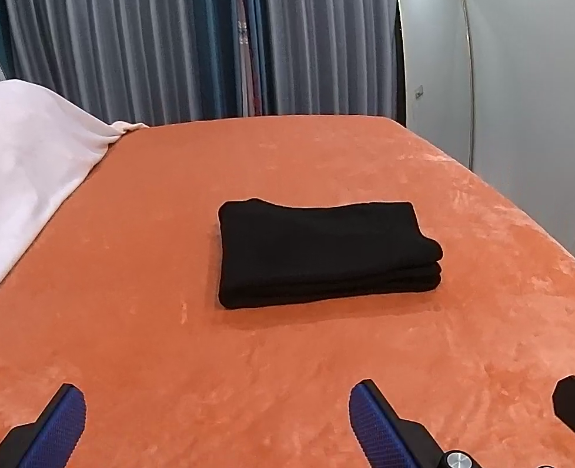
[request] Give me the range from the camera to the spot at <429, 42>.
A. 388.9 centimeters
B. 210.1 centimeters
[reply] B
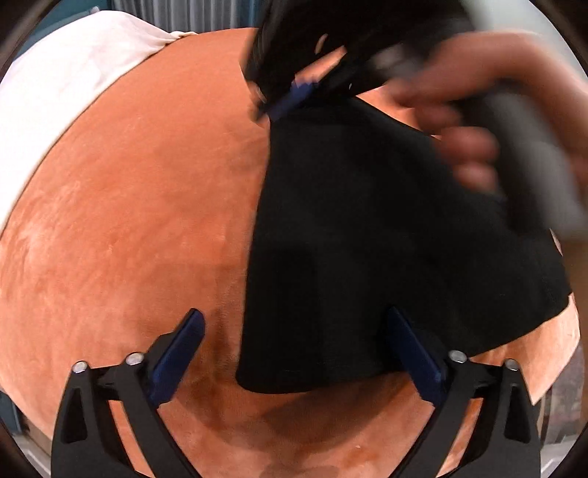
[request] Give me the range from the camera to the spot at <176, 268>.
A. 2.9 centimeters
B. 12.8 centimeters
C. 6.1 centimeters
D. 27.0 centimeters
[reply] B
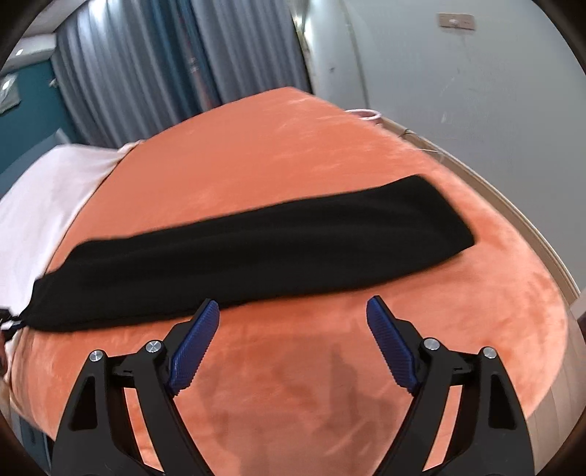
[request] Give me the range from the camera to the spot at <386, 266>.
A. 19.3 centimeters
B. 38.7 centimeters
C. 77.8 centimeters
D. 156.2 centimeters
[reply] A
